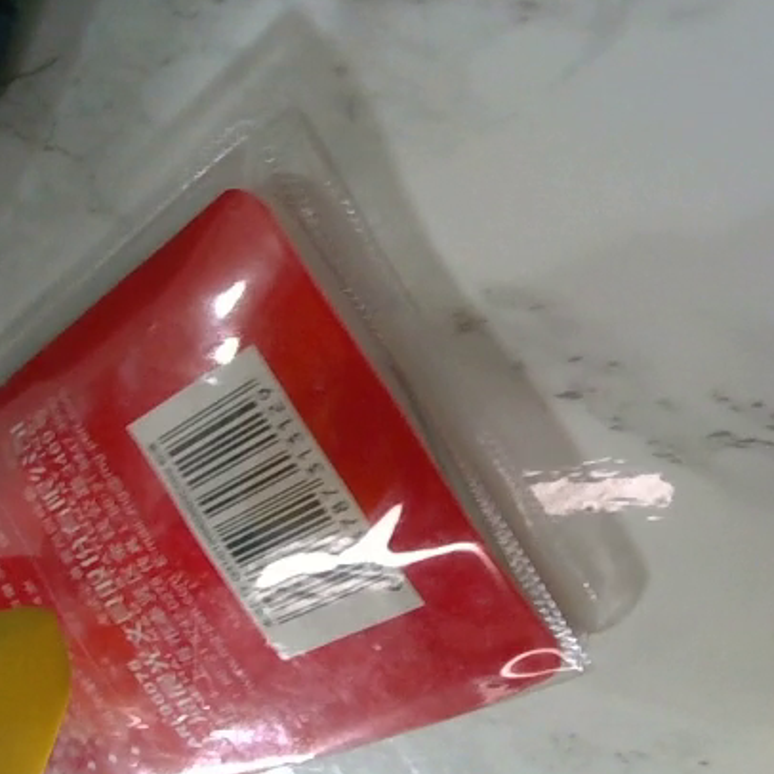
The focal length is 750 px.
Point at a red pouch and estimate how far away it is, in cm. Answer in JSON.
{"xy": [201, 479], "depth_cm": 10.8}
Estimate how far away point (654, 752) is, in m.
0.106
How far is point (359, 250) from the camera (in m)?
0.096
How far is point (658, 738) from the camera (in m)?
0.105
